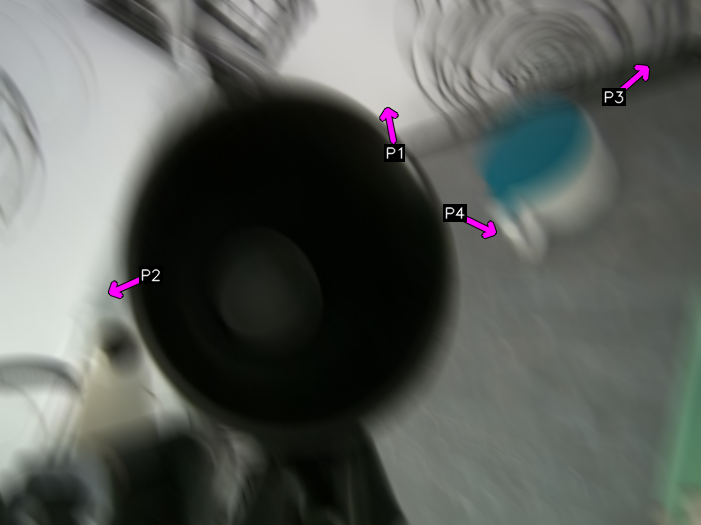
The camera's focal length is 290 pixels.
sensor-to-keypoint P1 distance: 21.8 inches.
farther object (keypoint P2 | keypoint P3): Keypoint P2.
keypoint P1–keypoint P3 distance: 13.0 inches.
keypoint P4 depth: 15.0 inches.
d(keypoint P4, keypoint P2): 22.9 inches.
